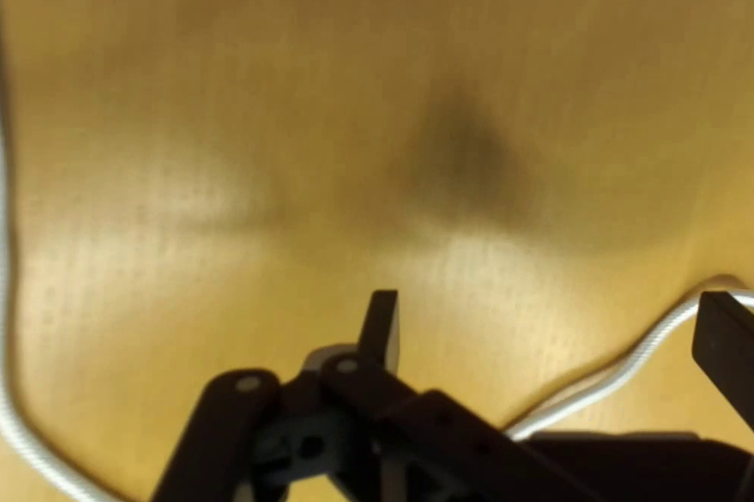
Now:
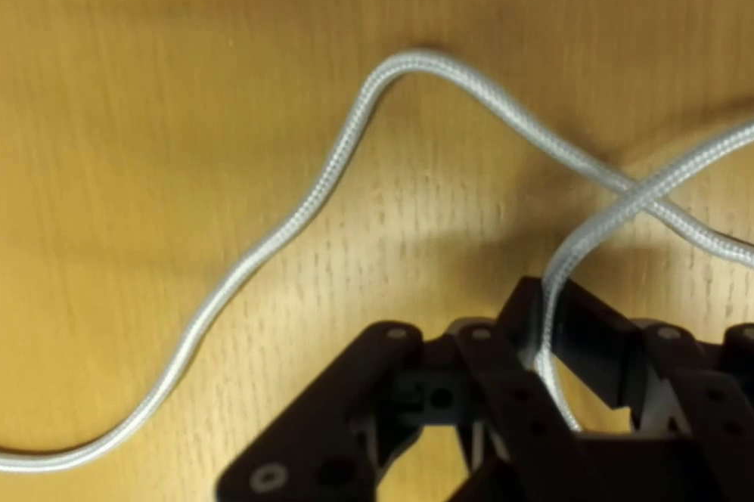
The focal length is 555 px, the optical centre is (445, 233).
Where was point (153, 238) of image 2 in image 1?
[475, 368]
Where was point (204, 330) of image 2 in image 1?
hidden
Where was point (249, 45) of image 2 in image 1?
[603, 233]
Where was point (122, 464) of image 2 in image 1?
out of view
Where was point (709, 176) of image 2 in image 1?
out of view
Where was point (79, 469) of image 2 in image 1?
out of view
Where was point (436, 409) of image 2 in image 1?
on the gripper
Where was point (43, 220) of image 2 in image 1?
hidden
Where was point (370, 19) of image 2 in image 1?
[689, 232]
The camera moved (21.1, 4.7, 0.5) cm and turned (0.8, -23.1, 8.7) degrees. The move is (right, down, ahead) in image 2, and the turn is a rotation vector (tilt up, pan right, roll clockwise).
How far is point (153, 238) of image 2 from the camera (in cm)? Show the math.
In image 1: (475, 368)
Lens distortion: small
With the camera's turn undone = (475, 368) rotated by (-0.8, 23.1, -8.7) degrees = (742, 368)
Shift in x = 742 − 153 = 589 px
Pixels from centre = 742 − 445 = 297 px
Depth = (focal length × move right − pixels from centre × move ahead) / shift = (555 × 21.1 − 297 × 0.5) / 589 = (11710.5 − 148.5) / 589 = 11562 / 589 = 19.6 cm
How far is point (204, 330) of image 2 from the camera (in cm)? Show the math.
In image 1: hidden, so can't triangulate
Depth by eye ≈ 20.1 cm
